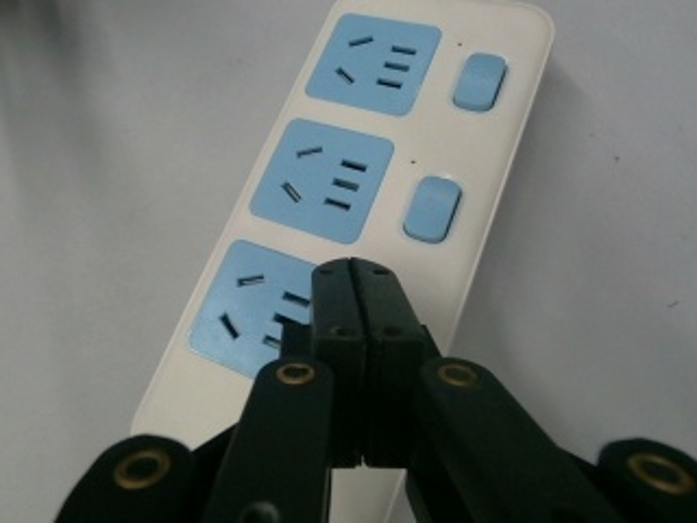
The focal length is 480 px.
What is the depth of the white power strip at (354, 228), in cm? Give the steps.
True span ≈ 7.0 cm
Edge pixels: (248, 178), (470, 284)
Span in the image = √((470 − 248)² + (284 − 178)²) = 246 px
Distance = focal length × true span ÷ span in the image = 480 × 7.0 ÷ 246 = 13.7 cm
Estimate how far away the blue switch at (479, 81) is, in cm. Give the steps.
True span ≈ 1.2 cm
Edge pixels: (460, 75), (499, 88)
Span in the image = √((499 − 460)² + (88 − 75)²) = 41 px
Distance = focal length × true span ÷ span in the image = 480 × 1.2 ÷ 41 = 14.0 cm
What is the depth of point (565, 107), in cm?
15.9
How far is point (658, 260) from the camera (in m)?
0.137
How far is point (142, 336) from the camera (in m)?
0.166
